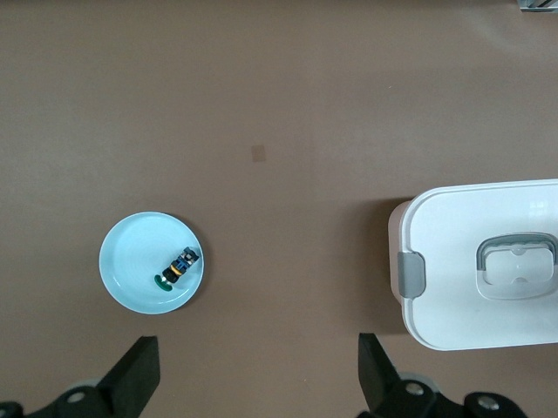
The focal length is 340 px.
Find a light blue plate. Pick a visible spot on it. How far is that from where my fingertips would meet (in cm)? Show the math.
Where the fingertips would meet: pixel (260, 340), depth ~ 16.4 cm
Light blue plate: pixel (144, 243), depth ~ 61.0 cm
Forward = object depth - fingertip depth = 61.0 - 16.4 = 44.6 cm
Right of the fingertips ~ -23.9 cm
Down from the fingertips ~ -0.7 cm
Distance = sqrt(forward**2 + right**2 + down**2) = sqrt(44.6**2 + (-23.9)**2 + (-0.7)**2) = 50.6 cm
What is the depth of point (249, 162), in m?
0.609
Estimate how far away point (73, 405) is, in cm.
9.9
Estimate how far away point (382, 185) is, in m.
0.617
